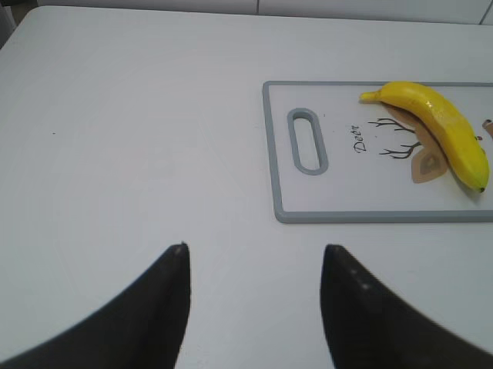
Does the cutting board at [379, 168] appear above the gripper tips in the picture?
Yes
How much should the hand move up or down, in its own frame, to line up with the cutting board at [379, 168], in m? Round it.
0.07 m down
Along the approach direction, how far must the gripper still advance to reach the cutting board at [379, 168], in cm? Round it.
Roughly 31 cm
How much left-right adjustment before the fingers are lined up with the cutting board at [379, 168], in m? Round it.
0.15 m right
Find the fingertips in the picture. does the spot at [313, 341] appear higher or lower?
Lower
